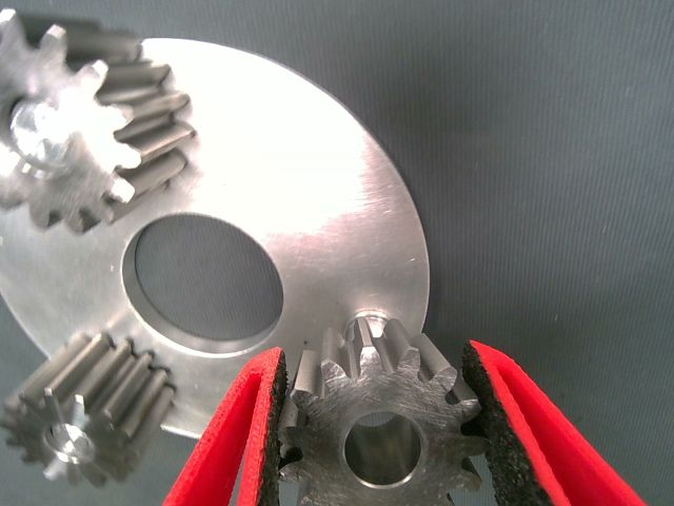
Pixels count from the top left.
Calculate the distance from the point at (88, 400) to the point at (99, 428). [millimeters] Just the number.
9
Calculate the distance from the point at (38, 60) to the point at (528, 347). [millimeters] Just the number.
147
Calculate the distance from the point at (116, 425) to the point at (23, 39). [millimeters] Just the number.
98
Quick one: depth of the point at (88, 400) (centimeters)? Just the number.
11.4
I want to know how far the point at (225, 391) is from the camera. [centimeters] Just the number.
14.1
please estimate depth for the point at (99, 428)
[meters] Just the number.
0.115
